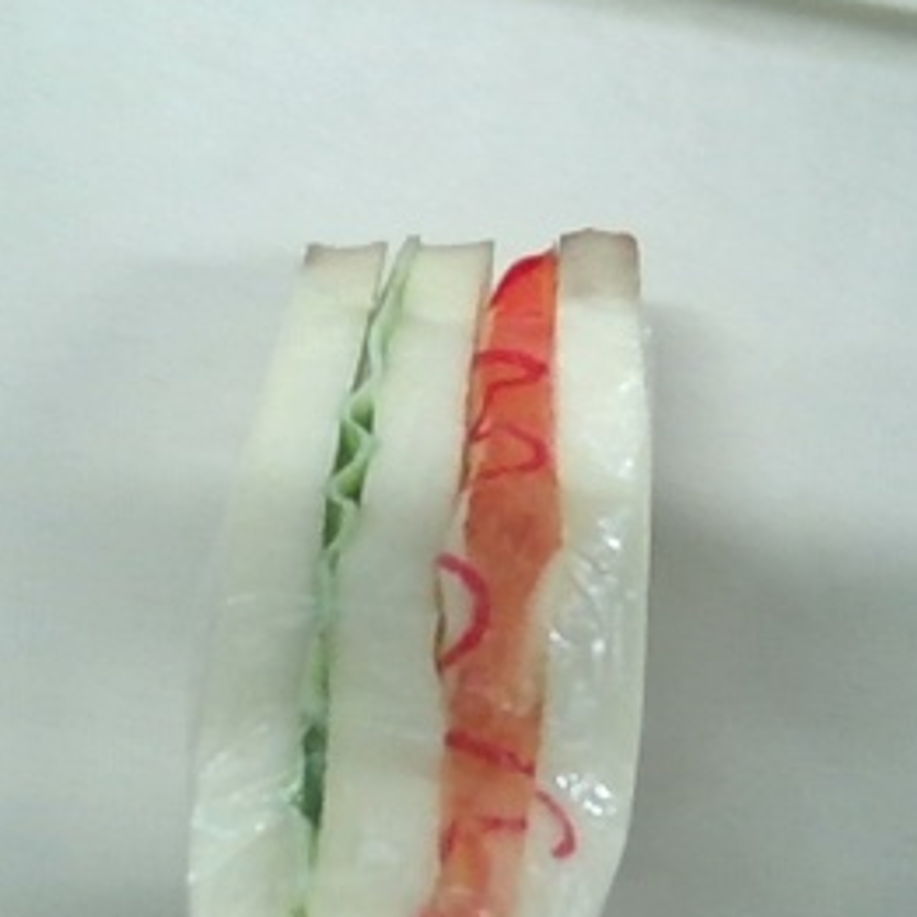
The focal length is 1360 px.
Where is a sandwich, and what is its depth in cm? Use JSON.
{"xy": [428, 715], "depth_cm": 12.6}
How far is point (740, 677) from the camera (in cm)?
24.1
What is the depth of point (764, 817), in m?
0.248
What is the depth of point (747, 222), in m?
0.222
